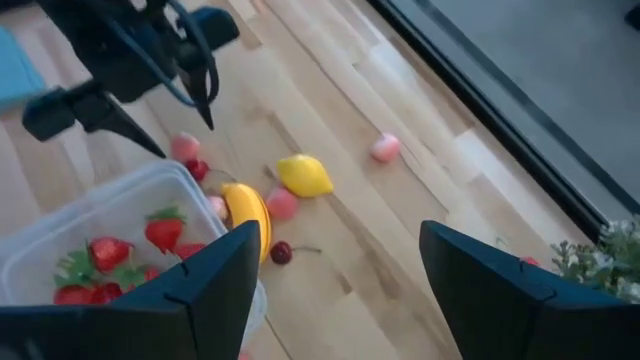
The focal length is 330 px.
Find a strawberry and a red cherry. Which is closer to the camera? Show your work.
Strawberry: at (110, 250), depth ≈ 29.1 cm
Red cherry: at (196, 165), depth ≈ 34.4 cm
Compare the depths: 29.1 < 34.4
Answer: strawberry
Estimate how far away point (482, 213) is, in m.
0.385
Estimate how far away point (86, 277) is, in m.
0.283
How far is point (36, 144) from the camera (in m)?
0.350
